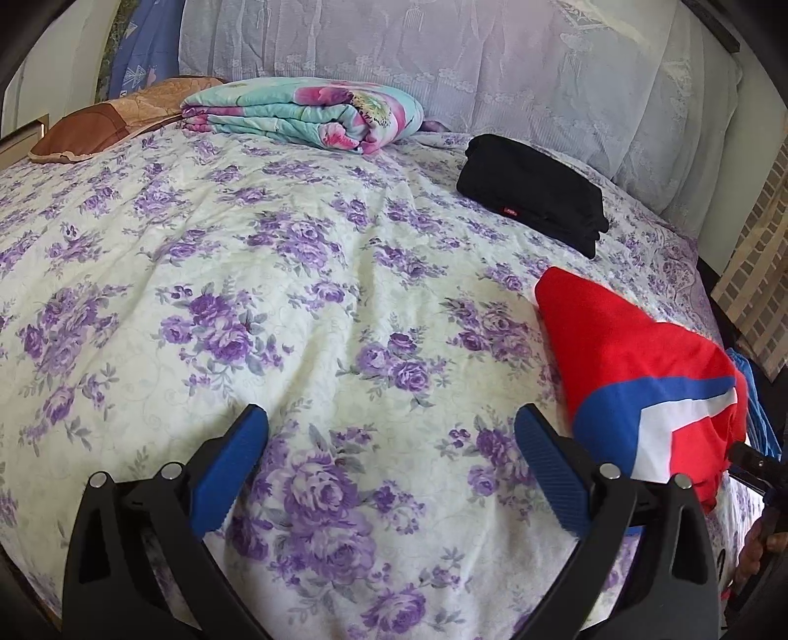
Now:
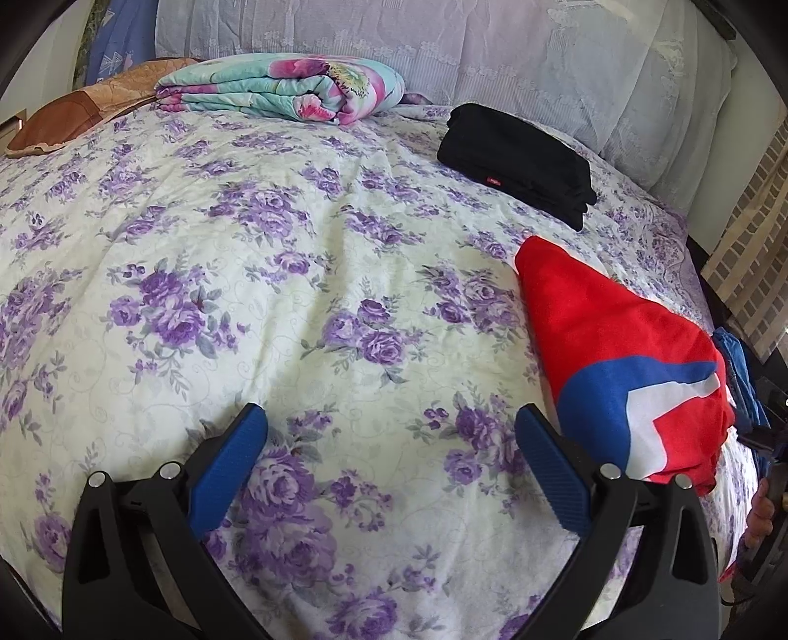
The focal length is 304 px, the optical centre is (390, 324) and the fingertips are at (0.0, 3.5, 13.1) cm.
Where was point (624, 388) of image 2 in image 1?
[637, 407]
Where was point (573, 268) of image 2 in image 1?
[589, 293]
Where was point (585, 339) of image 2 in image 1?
[600, 361]
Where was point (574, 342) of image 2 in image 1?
[590, 365]
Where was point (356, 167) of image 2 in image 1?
[381, 198]
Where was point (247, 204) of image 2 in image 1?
[284, 235]
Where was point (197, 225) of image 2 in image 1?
[238, 252]
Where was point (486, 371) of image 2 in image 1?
[503, 396]
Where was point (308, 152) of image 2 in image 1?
[336, 183]
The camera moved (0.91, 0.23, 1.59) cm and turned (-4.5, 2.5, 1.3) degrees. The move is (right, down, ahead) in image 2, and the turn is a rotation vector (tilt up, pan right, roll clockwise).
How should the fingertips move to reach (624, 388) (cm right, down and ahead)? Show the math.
Match in image 1: (637, 407)
Lens distortion: too large to triangulate
Estimated depth: about 11.0 cm
Right of the camera: about 11.1 cm
Down from the camera: about 3.1 cm
From the fingertips = (right, down, depth) - fingertips = (11.1, 3.1, 11.0) - (0.0, 3.5, 13.1) = (11.1, -0.4, -2.1) cm
Between the fingers? no
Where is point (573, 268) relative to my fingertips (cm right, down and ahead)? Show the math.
Match in image 1: (589, 293)
Lens distortion: too large to triangulate
Estimated depth: about 18.2 cm
Right of the camera: about 12.8 cm
Down from the camera: about -3.9 cm
From the fingertips = (right, down, depth) - fingertips = (12.8, -3.9, 18.2) - (0.0, 3.5, 13.1) = (12.8, -7.4, 5.1) cm
Between the fingers? no
